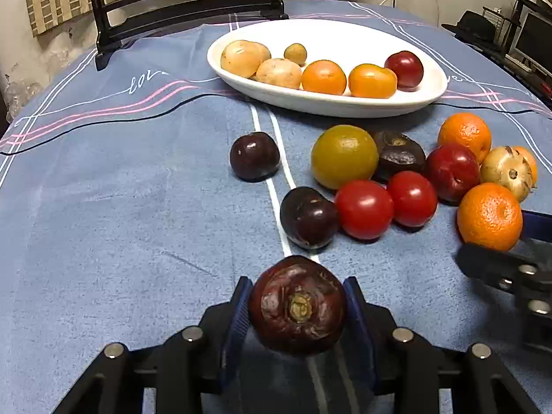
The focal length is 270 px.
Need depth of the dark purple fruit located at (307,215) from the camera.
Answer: ~12.7cm
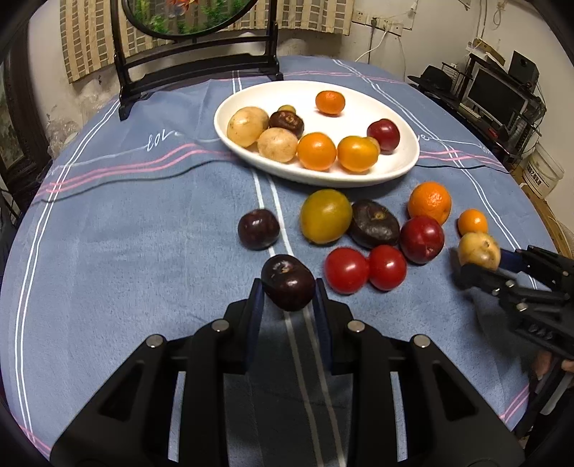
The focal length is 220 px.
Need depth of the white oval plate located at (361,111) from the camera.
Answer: ~29.9cm
